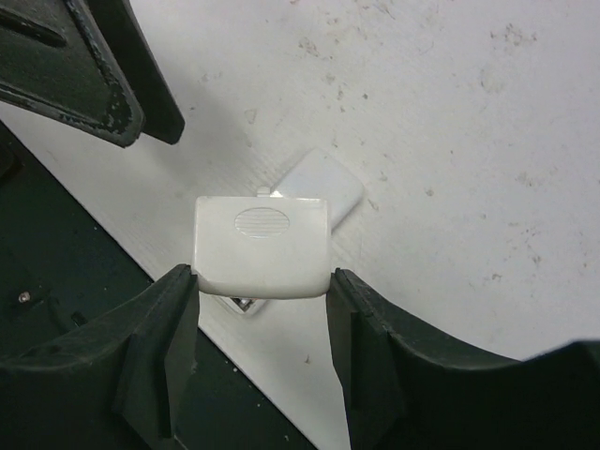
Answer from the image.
So which is further, pixel 215,266 or pixel 229,188?
=> pixel 229,188
Pixel 493,232 from pixel 417,246, distance in centimeters? Digits only.
=> 5.8
closest to cam between pixel 336,94 and pixel 452,362?
=> pixel 452,362
Depth reading at pixel 357,30 in centimeters? Digits only.
=> 35.1
i need the depth for pixel 417,246
(Unit: centimeters) Digits only.
=> 31.1
Is the camera more than 40 centimetres away from pixel 493,232?
=> No
